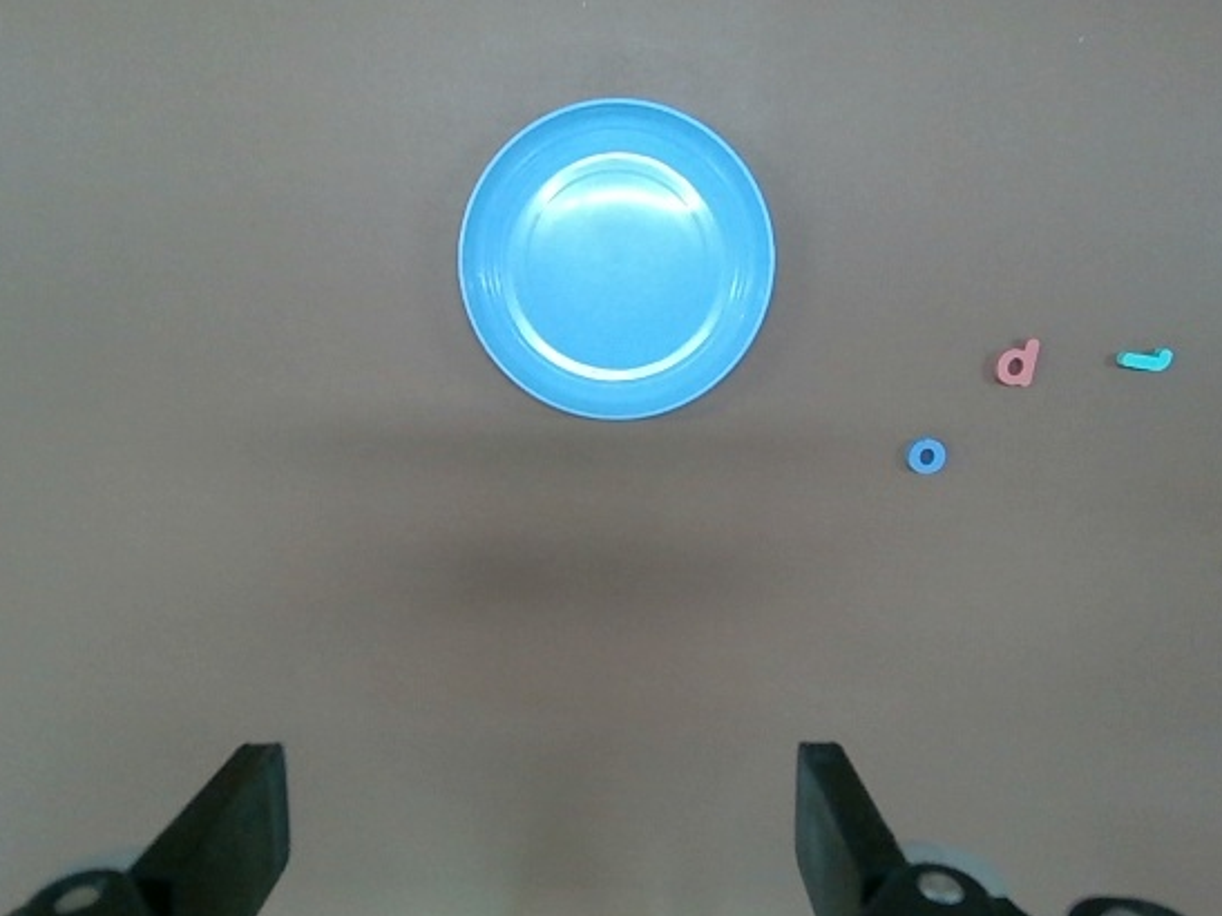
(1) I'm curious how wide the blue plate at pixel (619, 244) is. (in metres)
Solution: The blue plate at pixel (619, 244) is roughly 0.197 m across.
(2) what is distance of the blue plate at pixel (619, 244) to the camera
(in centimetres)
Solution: The z-distance from the camera to the blue plate at pixel (619, 244) is 55.8 cm.
